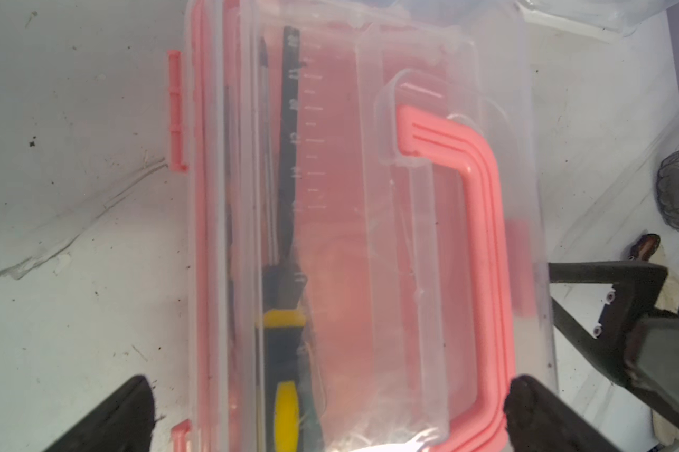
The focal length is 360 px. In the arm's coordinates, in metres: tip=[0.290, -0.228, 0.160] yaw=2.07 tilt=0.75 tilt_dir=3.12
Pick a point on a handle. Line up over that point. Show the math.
Handle: pixel (437, 139)
Spot straight below the gripper: (241, 317)
Offset right in the picture ≈ 0.046 m
Offset up in the picture ≈ 0.075 m
Picture right, in the arm's axes = (cos(yaw), sin(yaw)) = (cos(2.07), sin(2.07)) = (-0.479, 0.878)
Picture up, in the arm's axes = (-sin(yaw), cos(yaw)) = (-0.878, -0.479)
Move = offset right * picture right + offset up * picture up = 0.046 * (-0.479, 0.878) + 0.075 * (-0.878, -0.479) = (-0.088, 0.004) m
Goal = tip + move = (0.290, -0.228) + (-0.088, 0.004) = (0.202, -0.224) m
Length of the move = sqrt((-0.088)^2 + 0.004^2) = 0.088 m
Already lined up (within 0.02 m)? 0.088 >= 0.02, so no
